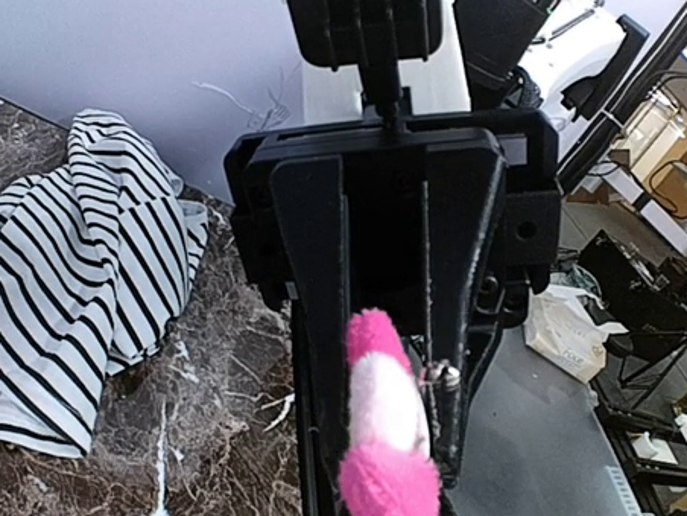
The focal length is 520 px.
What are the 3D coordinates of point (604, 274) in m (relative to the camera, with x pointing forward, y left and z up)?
(3.596, -1.958, -0.139)

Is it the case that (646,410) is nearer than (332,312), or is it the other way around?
(332,312)

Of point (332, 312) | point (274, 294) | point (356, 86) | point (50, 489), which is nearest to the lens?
point (332, 312)

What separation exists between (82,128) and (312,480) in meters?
0.442

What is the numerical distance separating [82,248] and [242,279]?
18.5 cm

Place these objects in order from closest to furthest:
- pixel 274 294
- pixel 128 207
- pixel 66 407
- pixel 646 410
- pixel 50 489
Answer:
pixel 274 294 < pixel 50 489 < pixel 66 407 < pixel 128 207 < pixel 646 410

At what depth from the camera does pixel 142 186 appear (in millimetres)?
462

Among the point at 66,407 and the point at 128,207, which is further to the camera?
the point at 128,207

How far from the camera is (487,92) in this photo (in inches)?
9.08

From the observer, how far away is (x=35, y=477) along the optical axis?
10.94 inches

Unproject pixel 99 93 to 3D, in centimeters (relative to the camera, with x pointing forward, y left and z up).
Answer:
(59.7, 31.5, 20.6)

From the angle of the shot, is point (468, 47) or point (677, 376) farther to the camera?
point (677, 376)

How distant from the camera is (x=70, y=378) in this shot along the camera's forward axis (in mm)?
315

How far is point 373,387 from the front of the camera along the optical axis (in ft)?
0.255

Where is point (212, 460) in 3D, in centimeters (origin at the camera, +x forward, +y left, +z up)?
(36.9, 10.1, -15.3)

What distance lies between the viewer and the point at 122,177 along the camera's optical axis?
46.4 cm

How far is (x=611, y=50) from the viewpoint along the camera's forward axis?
1.224 ft

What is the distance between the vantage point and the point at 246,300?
534mm

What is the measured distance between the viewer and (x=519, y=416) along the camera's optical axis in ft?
2.102

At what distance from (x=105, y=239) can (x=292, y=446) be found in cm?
23.0

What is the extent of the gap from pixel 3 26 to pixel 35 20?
1.97 inches

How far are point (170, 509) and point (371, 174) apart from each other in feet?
0.962

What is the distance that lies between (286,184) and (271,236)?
0.110 feet
